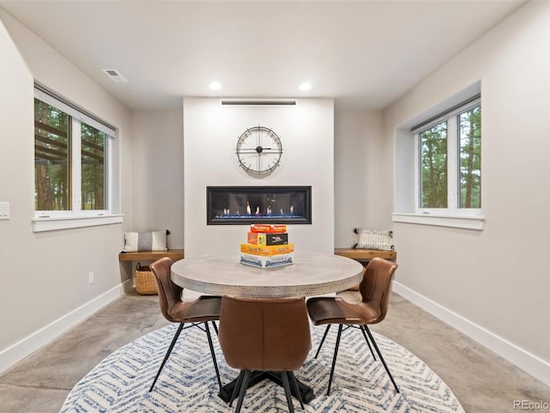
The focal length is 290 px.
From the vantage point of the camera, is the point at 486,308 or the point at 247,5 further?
the point at 486,308

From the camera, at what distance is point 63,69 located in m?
2.56

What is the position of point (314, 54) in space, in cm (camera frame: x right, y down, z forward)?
(34, -134, 259)

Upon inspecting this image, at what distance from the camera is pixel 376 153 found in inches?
168

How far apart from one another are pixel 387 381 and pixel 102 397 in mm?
1688

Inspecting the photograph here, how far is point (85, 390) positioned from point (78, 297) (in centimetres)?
133

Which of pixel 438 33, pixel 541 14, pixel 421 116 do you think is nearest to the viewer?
pixel 541 14

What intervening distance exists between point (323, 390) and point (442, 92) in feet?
9.19

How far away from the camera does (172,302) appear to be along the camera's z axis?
5.99 feet

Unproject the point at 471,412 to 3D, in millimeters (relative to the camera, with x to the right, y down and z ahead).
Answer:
(1028, 1082, 1566)

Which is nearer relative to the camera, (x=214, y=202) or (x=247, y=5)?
(x=247, y=5)

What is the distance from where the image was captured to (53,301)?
7.87ft

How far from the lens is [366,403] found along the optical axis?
5.28 ft

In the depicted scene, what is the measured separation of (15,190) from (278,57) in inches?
91.4

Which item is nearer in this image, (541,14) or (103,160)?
(541,14)

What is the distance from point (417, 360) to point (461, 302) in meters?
0.87

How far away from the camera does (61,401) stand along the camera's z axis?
5.23ft

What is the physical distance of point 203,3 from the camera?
1927mm

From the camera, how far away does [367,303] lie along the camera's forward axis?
1.91 meters

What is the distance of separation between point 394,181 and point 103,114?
365 cm

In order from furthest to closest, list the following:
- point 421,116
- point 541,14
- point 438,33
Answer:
point 421,116
point 438,33
point 541,14

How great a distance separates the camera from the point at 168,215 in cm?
414

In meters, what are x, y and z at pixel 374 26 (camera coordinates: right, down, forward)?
(0.74, -1.34, 2.20)
